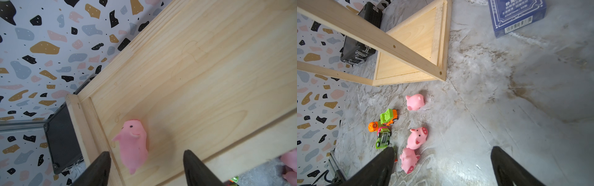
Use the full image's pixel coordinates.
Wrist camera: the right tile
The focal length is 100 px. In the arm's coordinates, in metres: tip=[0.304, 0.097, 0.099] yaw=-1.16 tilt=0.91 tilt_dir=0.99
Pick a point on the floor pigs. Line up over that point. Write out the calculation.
Floor pigs: at (417, 138)
Spot straight below the gripper: (475, 139)
Error right in the image ≈ -0.105 m
Error up in the image ≈ -0.005 m
Image right, in the arm's axes = (cos(yaw), sin(yaw)) = (cos(-1.16), sin(-1.16)) = (0.399, -0.917)
Image up, in the arm's axes = (-sin(yaw), cos(yaw)) = (0.917, 0.399)
Move = error right × image right + error up × image up = -0.105 × (0.399, -0.917) + (-0.005) × (0.917, 0.399) = (-0.046, 0.094) m
Goal = tip + move = (0.304, 0.097) + (-0.046, 0.094) = (0.258, 0.191) m
Length of the move = √((-0.046)² + 0.094²) = 0.105 m
Lined up before moving (within 0.02 m)? 0.105 ≥ 0.02, so no
